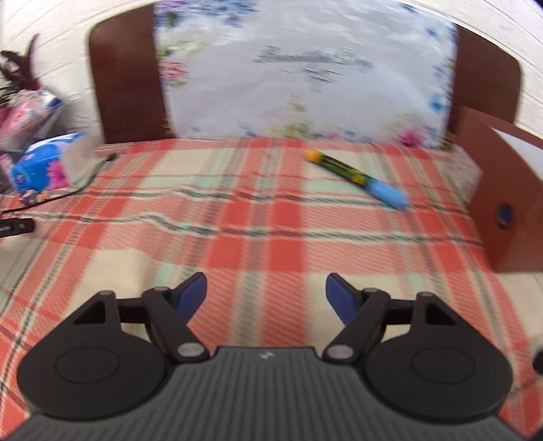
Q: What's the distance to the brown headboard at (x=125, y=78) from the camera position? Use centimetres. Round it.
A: Approximately 33 cm.
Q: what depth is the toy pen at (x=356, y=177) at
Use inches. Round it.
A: The toy pen at (x=356, y=177) sits about 10 in away.
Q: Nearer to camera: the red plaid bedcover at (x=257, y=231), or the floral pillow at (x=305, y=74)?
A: Closer: the red plaid bedcover
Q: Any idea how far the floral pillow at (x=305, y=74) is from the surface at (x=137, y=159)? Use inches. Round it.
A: They're about 11 in apart.
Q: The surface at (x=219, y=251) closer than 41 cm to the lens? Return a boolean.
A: True
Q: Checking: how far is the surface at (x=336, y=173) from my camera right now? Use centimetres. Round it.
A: Estimated at 28 cm.
